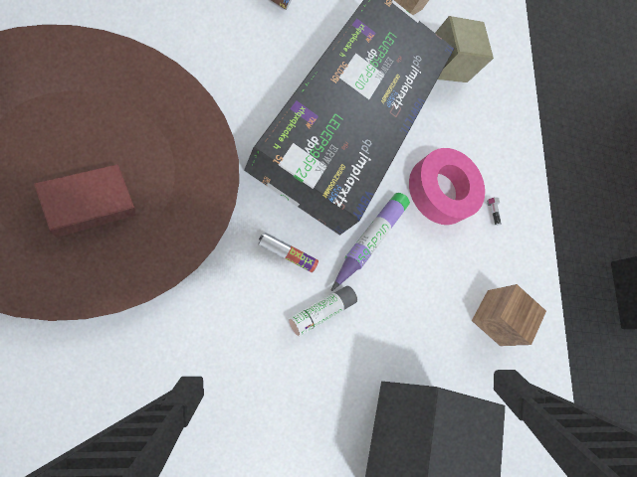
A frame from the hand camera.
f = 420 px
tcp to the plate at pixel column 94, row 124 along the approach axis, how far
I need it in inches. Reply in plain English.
Around 5.4 in to go.
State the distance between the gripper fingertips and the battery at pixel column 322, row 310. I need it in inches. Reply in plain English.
It measures 5.1 in.
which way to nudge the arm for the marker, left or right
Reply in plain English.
From what I can see, right.
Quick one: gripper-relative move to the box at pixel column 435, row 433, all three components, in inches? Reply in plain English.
2.1 in right, 2.4 in down and 2.6 in forward in the gripper frame.
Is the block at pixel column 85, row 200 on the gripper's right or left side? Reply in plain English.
Hmm, left.
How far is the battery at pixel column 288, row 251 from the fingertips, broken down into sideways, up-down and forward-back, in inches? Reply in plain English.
The move is 1.3 in left, 1.1 in up and 5.5 in forward.
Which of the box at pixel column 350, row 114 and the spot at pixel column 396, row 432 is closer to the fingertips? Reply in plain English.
It's the spot at pixel column 396, row 432.
